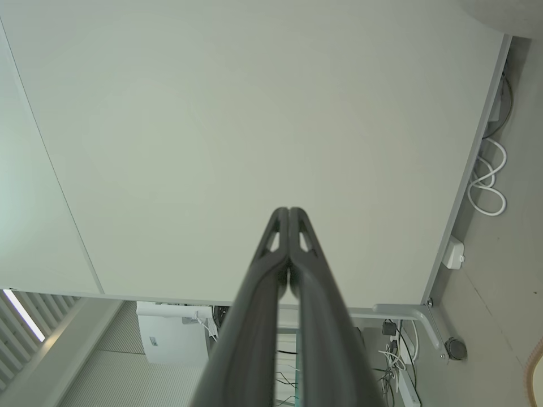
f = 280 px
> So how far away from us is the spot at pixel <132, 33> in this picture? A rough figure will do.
Approximately 62cm.
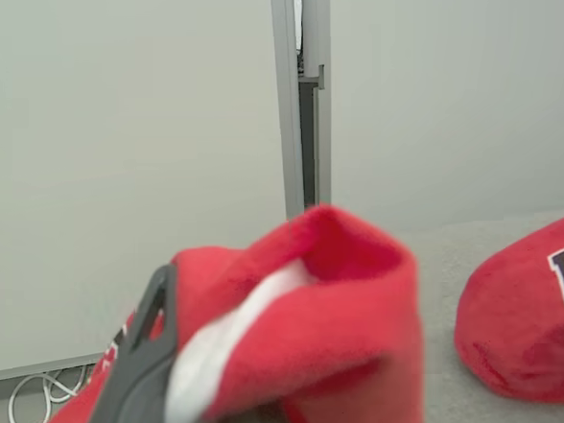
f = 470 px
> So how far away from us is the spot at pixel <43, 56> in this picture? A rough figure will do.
Approximately 60cm.
